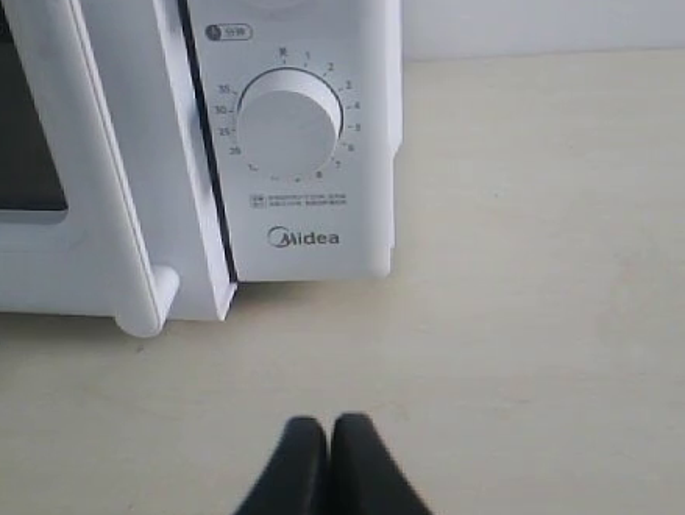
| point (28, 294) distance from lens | 37.6 cm |
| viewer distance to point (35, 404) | 36.6 cm |
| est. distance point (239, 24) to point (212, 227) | 10.0 cm |
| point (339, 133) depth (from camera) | 33.5 cm |
